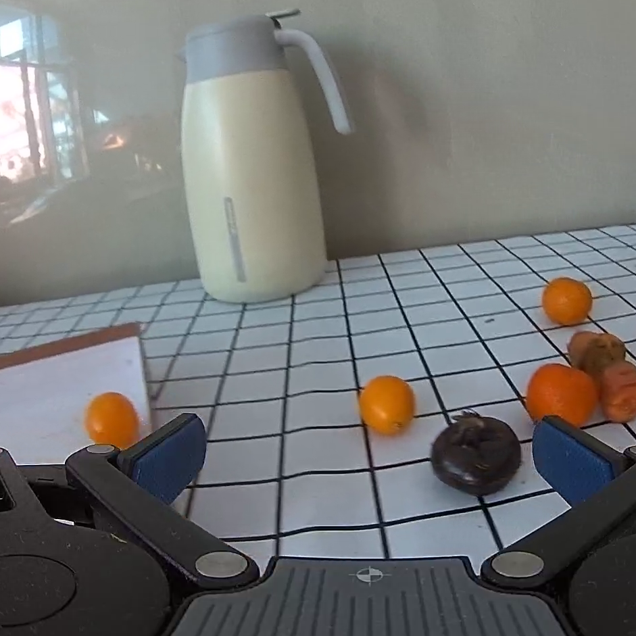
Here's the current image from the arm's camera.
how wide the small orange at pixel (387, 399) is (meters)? The small orange at pixel (387, 399): about 0.031 meters.
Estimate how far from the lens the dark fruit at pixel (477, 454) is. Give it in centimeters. Roughly 22.1 centimeters from the viewpoint.
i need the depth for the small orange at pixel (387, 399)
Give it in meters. I'd estimate 0.270 meters.
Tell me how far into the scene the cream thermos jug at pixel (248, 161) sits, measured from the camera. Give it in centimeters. Depth: 44.0 centimeters.
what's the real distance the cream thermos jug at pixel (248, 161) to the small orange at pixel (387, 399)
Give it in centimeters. They're about 27.4 centimeters apart.
